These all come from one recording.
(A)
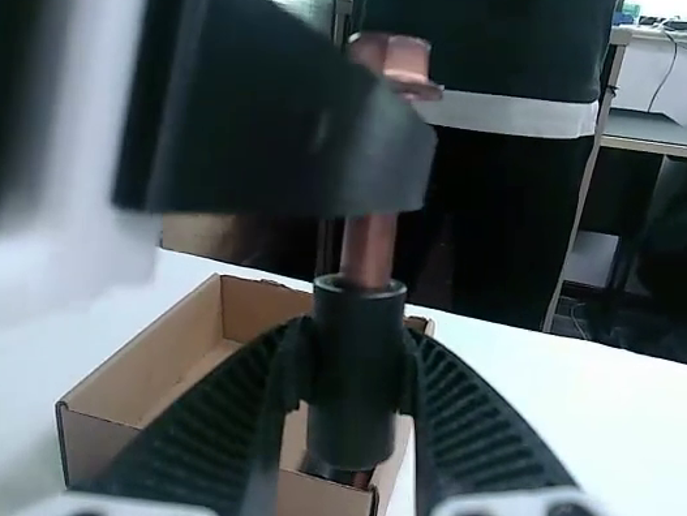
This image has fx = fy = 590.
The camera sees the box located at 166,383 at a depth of 36.6cm.
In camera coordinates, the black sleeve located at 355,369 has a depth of 12.4cm.
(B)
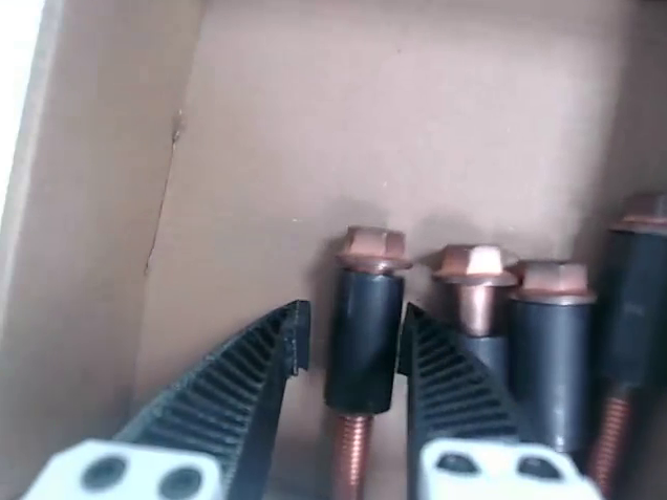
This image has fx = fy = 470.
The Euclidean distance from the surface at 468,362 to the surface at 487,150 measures 6.4cm.
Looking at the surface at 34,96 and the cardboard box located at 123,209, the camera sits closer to the surface at 34,96.
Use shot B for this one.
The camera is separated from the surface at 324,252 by 14.2cm.
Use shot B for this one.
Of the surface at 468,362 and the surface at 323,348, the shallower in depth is the surface at 468,362.
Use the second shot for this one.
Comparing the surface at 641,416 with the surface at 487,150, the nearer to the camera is the surface at 641,416.
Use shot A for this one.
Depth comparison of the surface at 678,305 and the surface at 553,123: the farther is the surface at 678,305.
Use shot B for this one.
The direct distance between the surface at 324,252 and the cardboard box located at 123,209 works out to 5.8cm.
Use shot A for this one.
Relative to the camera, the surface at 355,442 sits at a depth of 12.9cm.
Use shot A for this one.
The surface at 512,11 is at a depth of 75.9cm.
